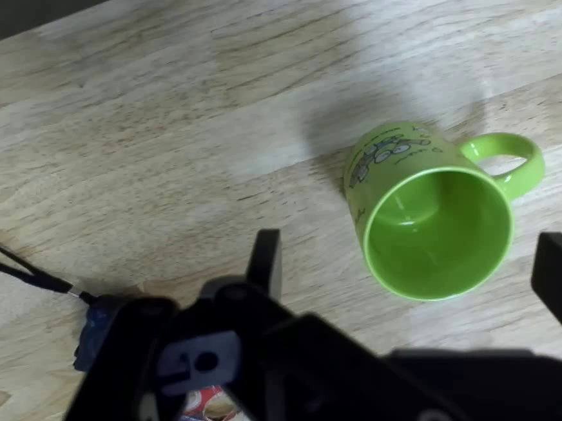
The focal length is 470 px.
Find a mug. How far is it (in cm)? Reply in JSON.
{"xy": [429, 206], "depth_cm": 34.8}
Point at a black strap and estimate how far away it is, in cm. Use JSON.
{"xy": [37, 278], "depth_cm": 35.0}
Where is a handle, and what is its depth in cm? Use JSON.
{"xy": [492, 145], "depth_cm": 31.1}
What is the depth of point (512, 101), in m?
0.333
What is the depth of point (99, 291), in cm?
36.7
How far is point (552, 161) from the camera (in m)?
0.354
